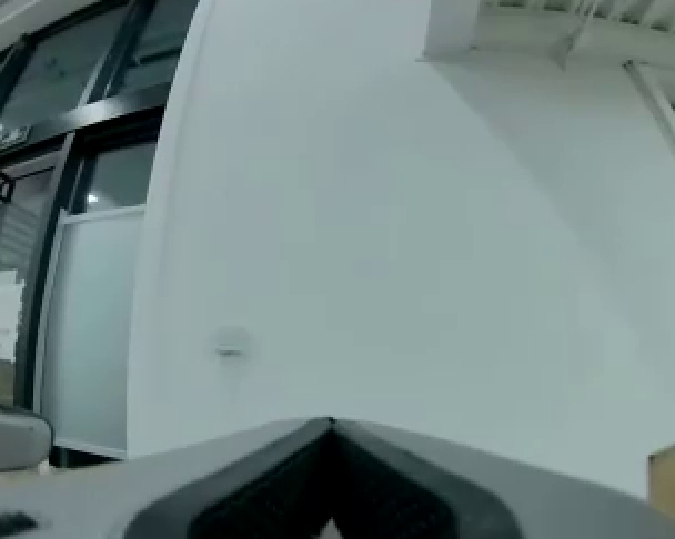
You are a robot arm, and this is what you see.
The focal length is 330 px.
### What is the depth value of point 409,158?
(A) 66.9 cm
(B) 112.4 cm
(B)

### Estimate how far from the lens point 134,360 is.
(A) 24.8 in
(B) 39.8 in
(B)

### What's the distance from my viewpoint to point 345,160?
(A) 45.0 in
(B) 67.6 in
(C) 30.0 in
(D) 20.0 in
(A)

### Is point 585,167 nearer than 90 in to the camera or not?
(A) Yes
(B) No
(A)

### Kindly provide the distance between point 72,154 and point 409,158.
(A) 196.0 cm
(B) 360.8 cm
(A)

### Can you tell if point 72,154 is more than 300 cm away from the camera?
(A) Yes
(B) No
(B)

